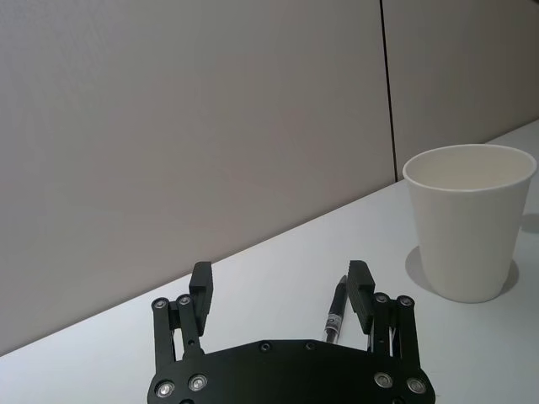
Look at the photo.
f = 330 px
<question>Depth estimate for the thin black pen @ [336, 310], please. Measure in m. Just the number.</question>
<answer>0.29</answer>
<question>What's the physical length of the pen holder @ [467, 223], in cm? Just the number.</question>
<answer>13</answer>
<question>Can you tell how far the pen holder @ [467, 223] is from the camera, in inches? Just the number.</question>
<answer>9</answer>
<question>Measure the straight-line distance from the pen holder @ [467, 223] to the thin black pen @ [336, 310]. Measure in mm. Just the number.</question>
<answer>130</answer>
